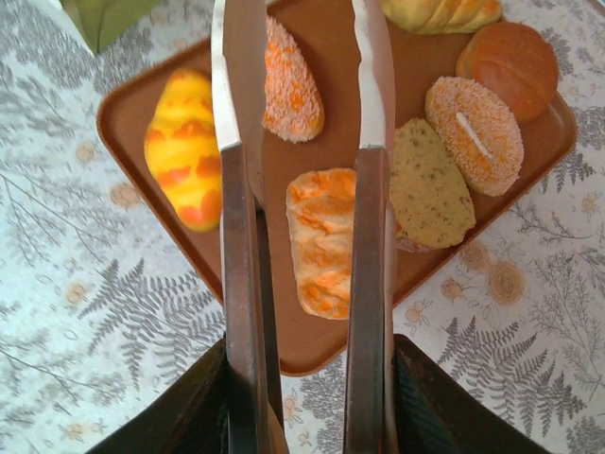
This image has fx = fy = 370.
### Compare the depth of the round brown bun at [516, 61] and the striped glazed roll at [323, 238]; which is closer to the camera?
the striped glazed roll

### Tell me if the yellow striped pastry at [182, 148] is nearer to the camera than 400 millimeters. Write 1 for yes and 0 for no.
1

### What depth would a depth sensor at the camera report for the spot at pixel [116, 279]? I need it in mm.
275 millimeters

